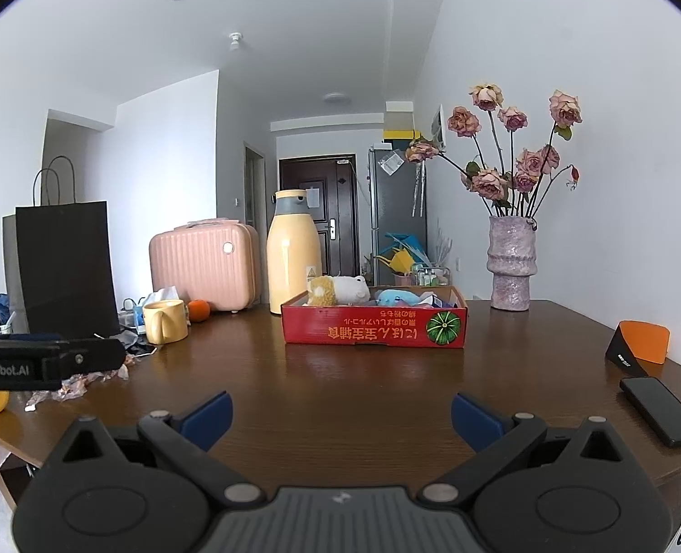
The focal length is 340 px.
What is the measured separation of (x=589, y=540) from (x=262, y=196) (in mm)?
4783

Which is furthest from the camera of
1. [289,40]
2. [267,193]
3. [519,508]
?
[267,193]

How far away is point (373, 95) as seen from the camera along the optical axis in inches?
150.87

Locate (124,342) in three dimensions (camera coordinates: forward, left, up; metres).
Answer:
(0.575, 0.438, -0.122)

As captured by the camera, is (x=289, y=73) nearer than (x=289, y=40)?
No

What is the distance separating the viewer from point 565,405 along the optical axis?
0.320 metres

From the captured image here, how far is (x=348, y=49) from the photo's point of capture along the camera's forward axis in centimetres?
264.7

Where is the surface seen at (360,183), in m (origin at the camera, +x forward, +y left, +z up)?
(5.021, -0.296, 1.418)

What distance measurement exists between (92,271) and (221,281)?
0.348 m

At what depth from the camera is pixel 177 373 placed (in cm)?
47.4

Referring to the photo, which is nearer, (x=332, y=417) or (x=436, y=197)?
(x=332, y=417)

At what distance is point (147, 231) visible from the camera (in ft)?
10.082

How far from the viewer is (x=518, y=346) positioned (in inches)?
21.03

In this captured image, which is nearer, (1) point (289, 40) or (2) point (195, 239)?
(2) point (195, 239)

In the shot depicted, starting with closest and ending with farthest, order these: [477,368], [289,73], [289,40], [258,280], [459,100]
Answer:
[477,368] < [258,280] < [459,100] < [289,40] < [289,73]

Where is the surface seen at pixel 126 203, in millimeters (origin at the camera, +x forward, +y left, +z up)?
(3057, 2287, 842)

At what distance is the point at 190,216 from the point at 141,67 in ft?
5.460

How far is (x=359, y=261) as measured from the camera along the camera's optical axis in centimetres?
518.8

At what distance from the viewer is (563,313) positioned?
735mm

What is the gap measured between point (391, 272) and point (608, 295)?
2.802 m

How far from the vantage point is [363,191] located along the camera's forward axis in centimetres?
502.8

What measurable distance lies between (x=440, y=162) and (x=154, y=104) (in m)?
2.981

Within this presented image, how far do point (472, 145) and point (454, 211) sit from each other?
61.0 cm
